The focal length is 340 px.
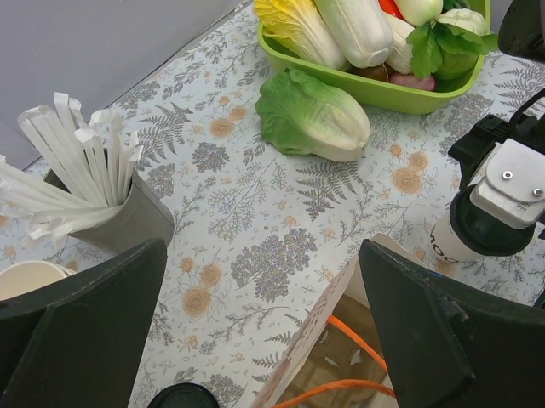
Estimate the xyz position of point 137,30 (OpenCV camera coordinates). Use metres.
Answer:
(-0.220, -0.304, 0.568)

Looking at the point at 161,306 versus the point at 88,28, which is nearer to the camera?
the point at 161,306

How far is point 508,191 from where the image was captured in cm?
21.8

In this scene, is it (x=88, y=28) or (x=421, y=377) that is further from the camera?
(x=88, y=28)

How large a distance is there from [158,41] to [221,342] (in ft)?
1.754

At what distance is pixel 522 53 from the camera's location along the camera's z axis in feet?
0.729

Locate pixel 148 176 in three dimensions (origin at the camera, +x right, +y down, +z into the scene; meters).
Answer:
(-0.191, -0.050, 0.543)

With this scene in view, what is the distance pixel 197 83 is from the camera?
60.9 cm

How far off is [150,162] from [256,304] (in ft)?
0.949

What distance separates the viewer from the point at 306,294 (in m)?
0.465

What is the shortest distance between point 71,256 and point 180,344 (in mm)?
214

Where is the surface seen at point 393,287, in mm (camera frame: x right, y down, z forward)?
(43, 27, 112)

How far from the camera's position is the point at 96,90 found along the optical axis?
23.01 inches

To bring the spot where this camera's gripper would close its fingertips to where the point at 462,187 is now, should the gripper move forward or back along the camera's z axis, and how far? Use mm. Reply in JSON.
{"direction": "forward", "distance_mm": 216}

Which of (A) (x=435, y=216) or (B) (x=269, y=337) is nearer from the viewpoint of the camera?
(B) (x=269, y=337)

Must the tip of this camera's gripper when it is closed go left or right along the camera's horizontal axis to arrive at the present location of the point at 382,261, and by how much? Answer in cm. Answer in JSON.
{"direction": "right", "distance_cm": 4.4}

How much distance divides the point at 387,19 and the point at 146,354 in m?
0.569

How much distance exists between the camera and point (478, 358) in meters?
0.068

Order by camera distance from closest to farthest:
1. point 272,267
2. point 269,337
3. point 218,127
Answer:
point 269,337, point 272,267, point 218,127

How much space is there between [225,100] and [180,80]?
10.0 cm

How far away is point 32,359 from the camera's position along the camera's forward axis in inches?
2.59

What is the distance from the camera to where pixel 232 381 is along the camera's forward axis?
42.8 centimetres

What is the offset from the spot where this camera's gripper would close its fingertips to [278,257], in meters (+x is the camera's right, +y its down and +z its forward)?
(0.019, 0.055, 0.336)

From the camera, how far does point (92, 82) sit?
0.570 metres

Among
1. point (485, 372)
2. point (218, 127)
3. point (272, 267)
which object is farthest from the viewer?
point (218, 127)

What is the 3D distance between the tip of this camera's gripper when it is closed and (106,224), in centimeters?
26.6

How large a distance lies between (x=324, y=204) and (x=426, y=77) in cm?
25.0
